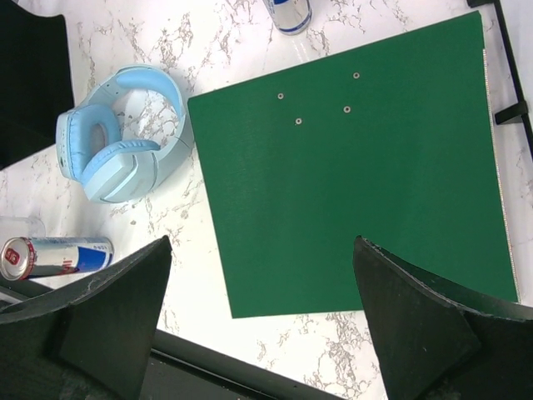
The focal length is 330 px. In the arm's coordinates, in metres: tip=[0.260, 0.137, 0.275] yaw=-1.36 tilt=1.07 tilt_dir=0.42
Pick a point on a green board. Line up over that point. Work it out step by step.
Green board: at (396, 171)
Where the gripper would land: (337, 250)
Offset right in the image ~ 0.068 m
Offset up in the image ~ 0.082 m
Image right, in the arm's axes = (cos(yaw), sin(yaw)) = (cos(-1.36), sin(-1.36)) = (0.209, -0.978)
Image up, in the arm's axes = (-sin(yaw), cos(yaw)) = (0.978, 0.209)
Move = offset right * image right + offset up * image up = 0.068 * (0.209, -0.978) + 0.082 * (0.978, 0.209) = (0.094, -0.049) m
Goal = tip + move = (0.260, 0.137) + (0.094, -0.049) = (0.354, 0.088) m
Distance to move = sqrt(0.094**2 + (-0.049)**2) = 0.106 m
Already lined up (within 0.02 m)? 0.106 >= 0.02, so no
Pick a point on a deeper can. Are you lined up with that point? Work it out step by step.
Deeper can: at (28, 257)
Where the gripper would land: (337, 250)
Offset right in the image ~ -0.350 m
Offset up in the image ~ -0.006 m
Image right, in the arm's axes = (cos(yaw), sin(yaw)) = (cos(-1.36), sin(-1.36)) = (0.209, -0.978)
Image up, in the arm's axes = (-sin(yaw), cos(yaw)) = (0.978, 0.209)
Move = offset right * image right + offset up * image up = -0.350 * (0.209, -0.978) + (-0.006) * (0.978, 0.209) = (-0.079, 0.341) m
Goal = tip + move = (0.260, 0.137) + (-0.079, 0.341) = (0.181, 0.478) m
Distance to move = sqrt((-0.079)**2 + 0.341**2) = 0.350 m
Lined up (within 0.02 m)? 0.350 >= 0.02, so no
